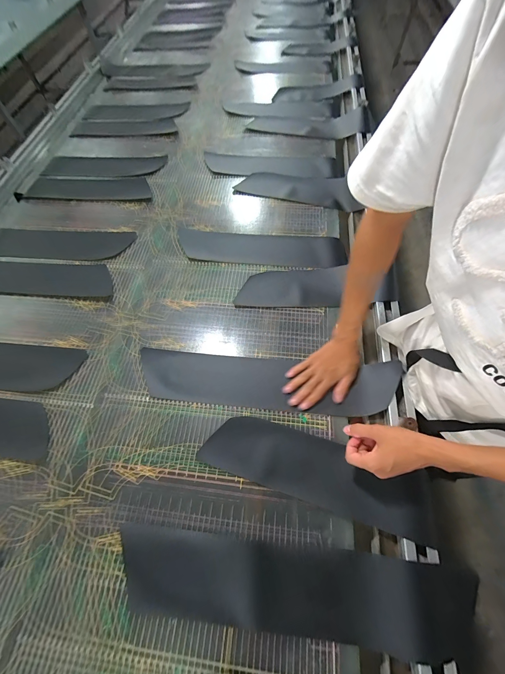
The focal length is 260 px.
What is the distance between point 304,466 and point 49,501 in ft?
1.64

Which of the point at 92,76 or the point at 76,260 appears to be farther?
the point at 92,76

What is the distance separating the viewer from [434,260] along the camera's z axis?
314 millimetres

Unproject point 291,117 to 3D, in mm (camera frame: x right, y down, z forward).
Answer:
(163, -917, 1078)

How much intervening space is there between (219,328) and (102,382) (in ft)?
0.97

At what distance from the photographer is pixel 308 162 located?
947 mm

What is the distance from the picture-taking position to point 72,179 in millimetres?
929

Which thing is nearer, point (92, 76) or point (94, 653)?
point (94, 653)

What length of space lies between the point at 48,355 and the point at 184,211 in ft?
1.87

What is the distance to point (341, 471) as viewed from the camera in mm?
490

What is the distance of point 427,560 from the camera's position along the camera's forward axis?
0.41 meters

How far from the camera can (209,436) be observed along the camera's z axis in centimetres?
52.7

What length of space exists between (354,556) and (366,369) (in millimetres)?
333

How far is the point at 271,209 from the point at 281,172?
207 millimetres

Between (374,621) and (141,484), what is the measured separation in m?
0.44

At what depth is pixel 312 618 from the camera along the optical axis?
1.328 feet

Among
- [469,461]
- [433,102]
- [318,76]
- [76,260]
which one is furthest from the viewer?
[318,76]

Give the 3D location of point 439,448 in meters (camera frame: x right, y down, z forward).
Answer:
(0.262, 0.157, 0.362)

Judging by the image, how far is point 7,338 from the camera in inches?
25.99

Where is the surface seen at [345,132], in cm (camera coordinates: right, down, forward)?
(36.2, -79.4, 100.3)

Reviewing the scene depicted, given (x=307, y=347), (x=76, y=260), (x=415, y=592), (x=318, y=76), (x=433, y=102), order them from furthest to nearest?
(x=318, y=76) > (x=76, y=260) > (x=307, y=347) > (x=415, y=592) > (x=433, y=102)

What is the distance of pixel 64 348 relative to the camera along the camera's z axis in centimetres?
63.7

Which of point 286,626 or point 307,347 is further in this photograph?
point 307,347
